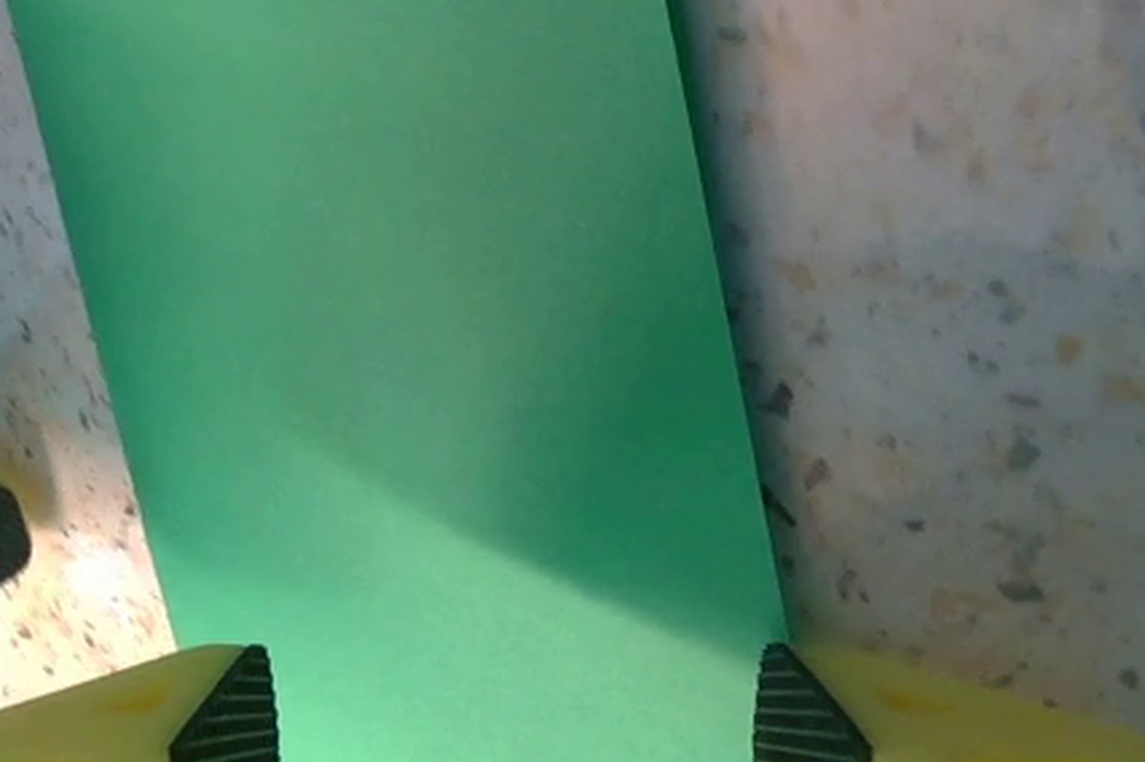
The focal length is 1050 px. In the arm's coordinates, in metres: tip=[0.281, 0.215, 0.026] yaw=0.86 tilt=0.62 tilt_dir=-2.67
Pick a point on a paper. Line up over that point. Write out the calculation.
Paper: at (390, 242)
Where the gripper would land: (612, 608)
Error right in the image ≈ -0.028 m
Error up in the image ≈ 0.035 m
Image right, in the arm's axes = (cos(yaw), sin(yaw)) = (cos(0.86), sin(0.86)) = (0.652, 0.758)
Image up, in the arm's axes = (-sin(yaw), cos(yaw)) = (-0.758, 0.652)
Move = error right · image right + error up · image up = -0.028 · (0.652, 0.758) + 0.035 · (-0.758, 0.652) = (-0.045, 0.002) m
Target = tip + move = (0.281, 0.215) + (-0.045, 0.002) = (0.236, 0.217) m
Distance to move = √((-0.045)² + 0.002²) = 0.045 m
Already lined up (within 0.02 m)? 0.045 ≥ 0.02, so no
